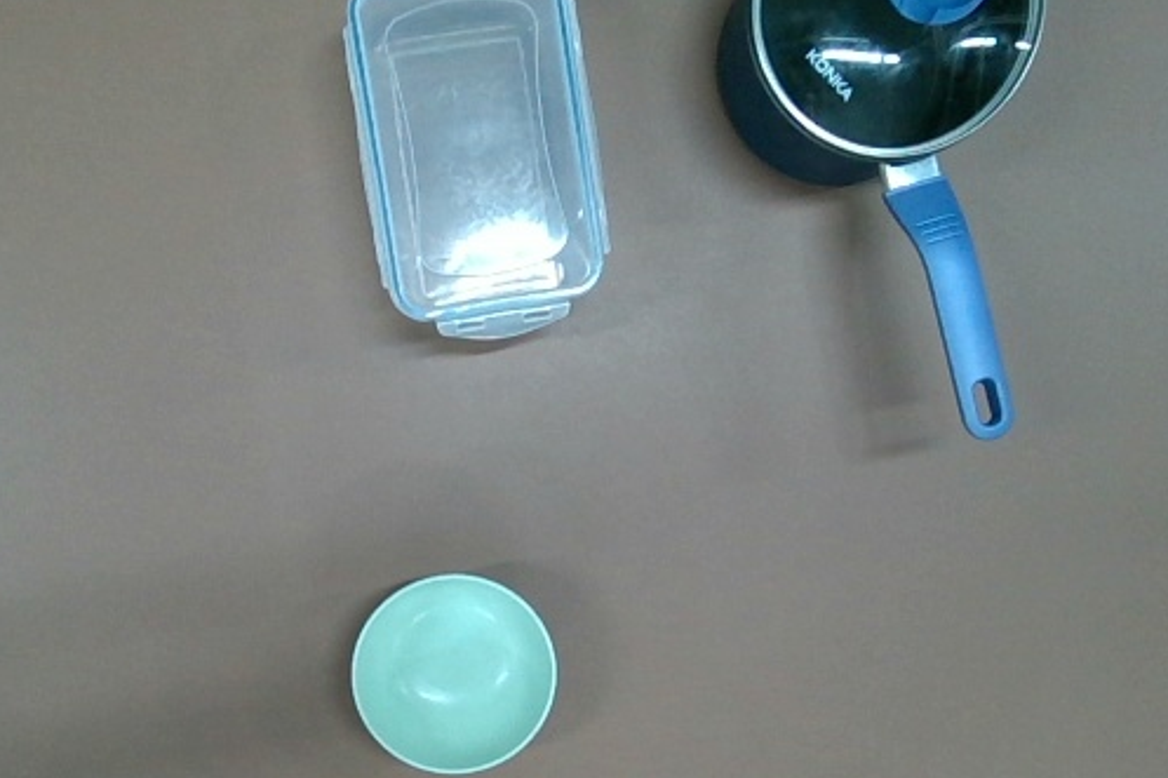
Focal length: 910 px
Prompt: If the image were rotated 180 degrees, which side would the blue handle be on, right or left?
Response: Left.

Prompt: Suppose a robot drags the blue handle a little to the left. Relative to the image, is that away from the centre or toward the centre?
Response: Toward the centre.

